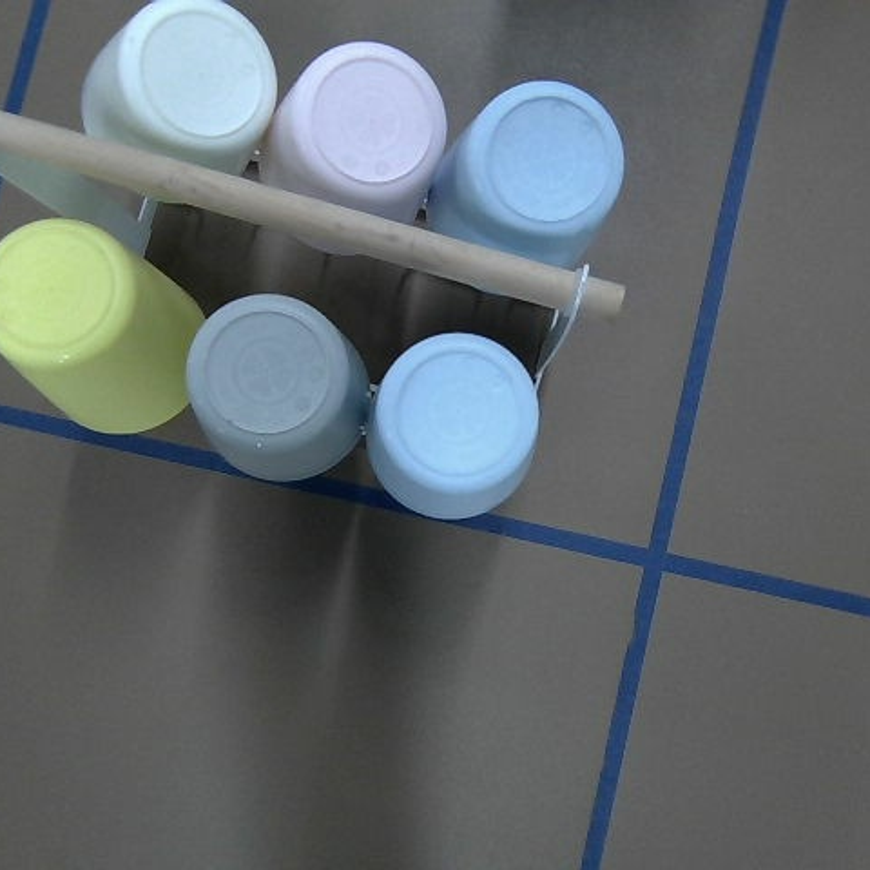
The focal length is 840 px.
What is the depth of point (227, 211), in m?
0.284
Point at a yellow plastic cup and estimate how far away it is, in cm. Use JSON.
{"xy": [86, 318], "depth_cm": 30.0}
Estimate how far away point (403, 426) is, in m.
0.290
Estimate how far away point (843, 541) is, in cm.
44.1
